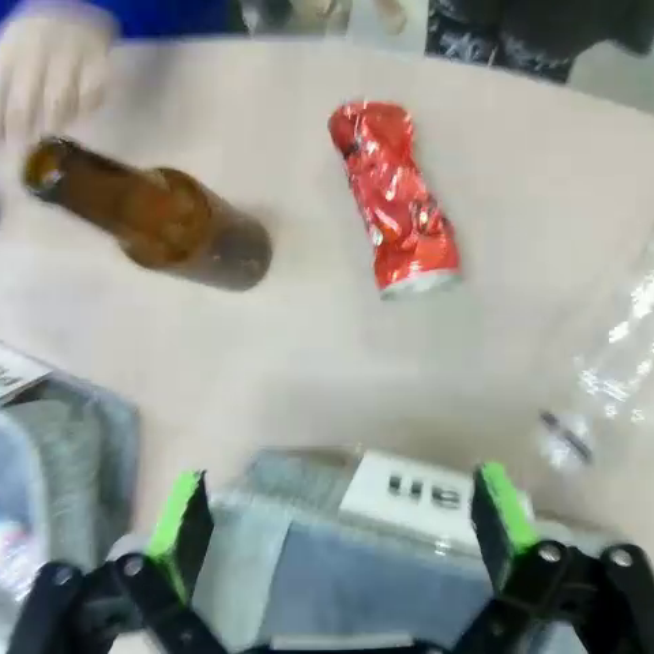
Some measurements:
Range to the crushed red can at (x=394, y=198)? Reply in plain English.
Estimated at 0.276 metres.
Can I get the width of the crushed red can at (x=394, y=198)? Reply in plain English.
I'd put it at 0.043 metres.
